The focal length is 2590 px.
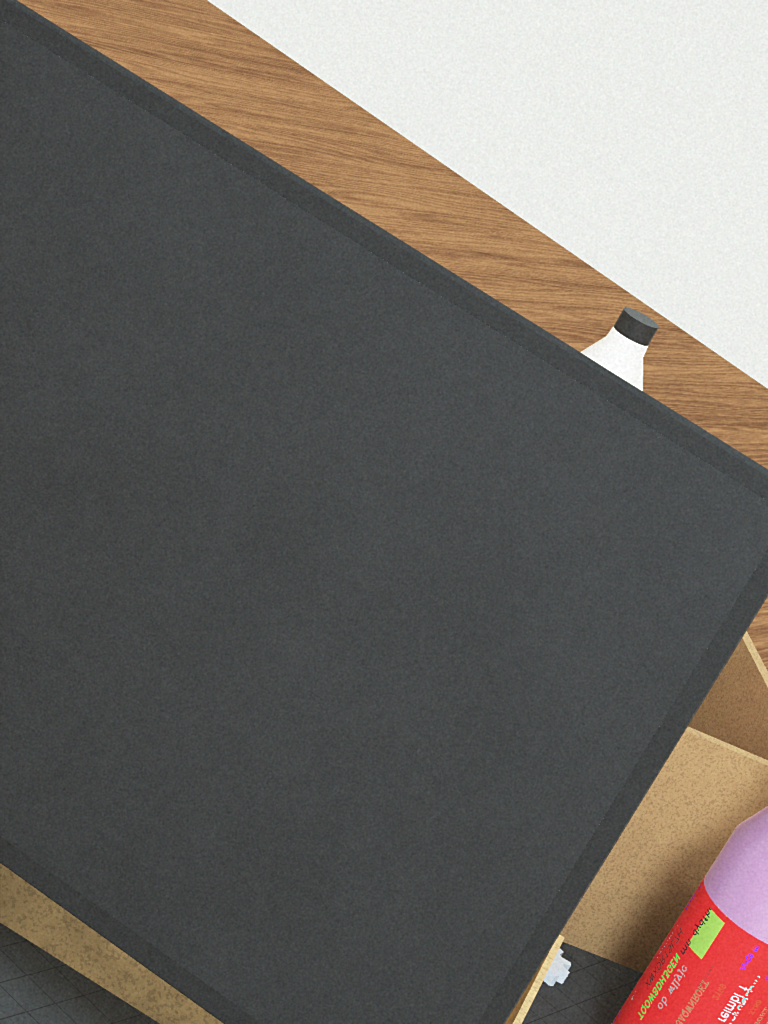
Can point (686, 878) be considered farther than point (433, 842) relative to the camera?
Yes

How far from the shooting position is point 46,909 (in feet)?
4.530

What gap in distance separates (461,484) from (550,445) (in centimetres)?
4.2

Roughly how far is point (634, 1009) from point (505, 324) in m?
0.605

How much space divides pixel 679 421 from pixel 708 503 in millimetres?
34

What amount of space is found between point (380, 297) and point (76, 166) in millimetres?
147

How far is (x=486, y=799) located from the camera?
3.534 ft

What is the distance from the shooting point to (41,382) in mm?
1120

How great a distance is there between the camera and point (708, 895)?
1.485 metres

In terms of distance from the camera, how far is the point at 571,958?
1.681 m

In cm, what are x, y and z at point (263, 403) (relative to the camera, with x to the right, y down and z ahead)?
(-5.0, -4.5, 108.4)

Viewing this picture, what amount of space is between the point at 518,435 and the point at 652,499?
0.199 ft

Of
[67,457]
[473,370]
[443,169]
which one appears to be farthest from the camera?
[443,169]

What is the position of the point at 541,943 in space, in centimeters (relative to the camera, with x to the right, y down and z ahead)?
(6.6, 18.0, 107.9)

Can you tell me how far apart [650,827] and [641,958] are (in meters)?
0.100

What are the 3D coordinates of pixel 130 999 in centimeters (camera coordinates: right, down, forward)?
(-13.5, 26.0, 138.0)

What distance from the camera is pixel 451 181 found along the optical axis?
682.9 centimetres

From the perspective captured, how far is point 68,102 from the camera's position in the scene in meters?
1.094

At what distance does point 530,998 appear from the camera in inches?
56.60

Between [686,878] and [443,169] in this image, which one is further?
[443,169]

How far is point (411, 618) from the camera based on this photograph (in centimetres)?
107.6

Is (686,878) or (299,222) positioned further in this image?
(686,878)

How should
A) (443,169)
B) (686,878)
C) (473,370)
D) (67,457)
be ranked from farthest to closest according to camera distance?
(443,169)
(686,878)
(67,457)
(473,370)
